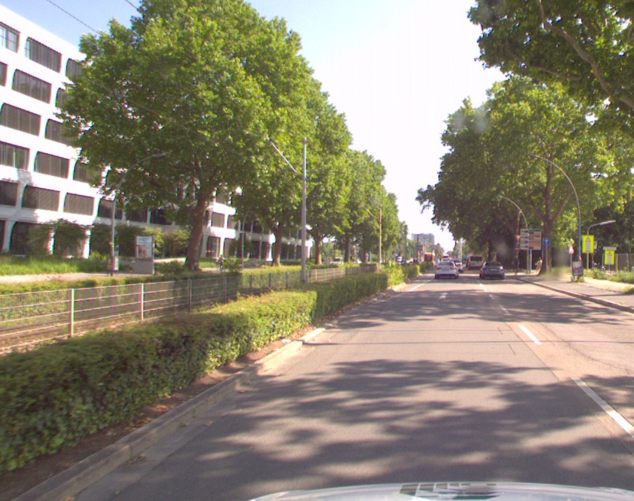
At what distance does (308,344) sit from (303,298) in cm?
169

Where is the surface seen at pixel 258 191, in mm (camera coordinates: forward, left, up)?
(52511, 4461, 4916)

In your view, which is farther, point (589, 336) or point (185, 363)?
point (589, 336)

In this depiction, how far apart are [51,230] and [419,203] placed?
1675 inches

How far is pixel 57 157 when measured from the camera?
6763 cm

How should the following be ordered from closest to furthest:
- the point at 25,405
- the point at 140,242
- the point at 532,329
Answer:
the point at 25,405 < the point at 532,329 < the point at 140,242

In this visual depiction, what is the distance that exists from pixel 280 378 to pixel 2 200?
2346 inches

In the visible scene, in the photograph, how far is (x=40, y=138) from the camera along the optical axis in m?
64.9

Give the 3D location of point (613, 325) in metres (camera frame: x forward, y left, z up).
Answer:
(12.50, -6.85, -1.72)

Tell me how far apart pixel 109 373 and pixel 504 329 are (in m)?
8.42

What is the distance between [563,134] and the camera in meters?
42.2

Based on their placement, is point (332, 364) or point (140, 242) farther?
point (140, 242)

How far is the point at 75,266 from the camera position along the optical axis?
149 ft

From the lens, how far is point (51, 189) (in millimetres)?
67075

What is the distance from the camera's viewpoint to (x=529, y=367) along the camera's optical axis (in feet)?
25.0

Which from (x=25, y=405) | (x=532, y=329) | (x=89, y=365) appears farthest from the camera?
(x=532, y=329)

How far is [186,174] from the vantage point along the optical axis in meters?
53.5

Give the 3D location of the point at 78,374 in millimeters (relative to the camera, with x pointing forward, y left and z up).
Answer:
(5288, 1846, -996)

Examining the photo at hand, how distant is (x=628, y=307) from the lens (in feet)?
57.0

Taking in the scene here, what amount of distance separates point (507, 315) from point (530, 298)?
25.5 feet

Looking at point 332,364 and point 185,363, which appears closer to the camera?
point 185,363

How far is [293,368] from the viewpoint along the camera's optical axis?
8.36 metres

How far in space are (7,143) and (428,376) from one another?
62127 millimetres
